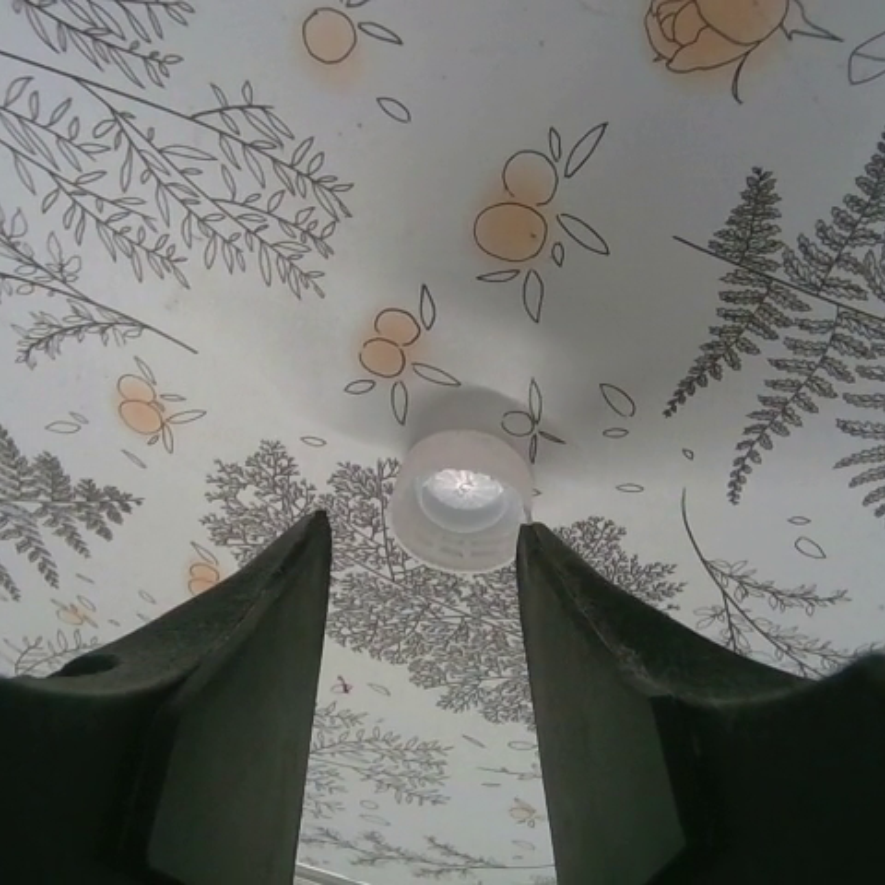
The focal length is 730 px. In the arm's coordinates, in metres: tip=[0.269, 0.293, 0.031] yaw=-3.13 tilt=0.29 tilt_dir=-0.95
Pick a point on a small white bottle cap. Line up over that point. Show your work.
Small white bottle cap: pixel (465, 498)
Spot straight below the gripper: (435, 483)
Gap right in the image ≈ 0.007 m
Gap up in the image ≈ -0.004 m
Image right, in the arm's axes = (cos(yaw), sin(yaw)) = (cos(-3.13), sin(-3.13)) = (-1.000, -0.012)
Image up, in the arm's axes = (-sin(yaw), cos(yaw)) = (0.012, -1.000)
Move = gap right · image right + gap up · image up = 0.007 · (-1.000, -0.012) + (-0.004) · (0.012, -1.000) = (-0.007, 0.004) m
Target = tip + move = (0.269, 0.293) + (-0.007, 0.004) = (0.262, 0.297) m
Distance to move = √((-0.007)² + 0.004²) = 0.008 m
Already lined up (within 0.02 m)? 0.008 < 0.02, so yes
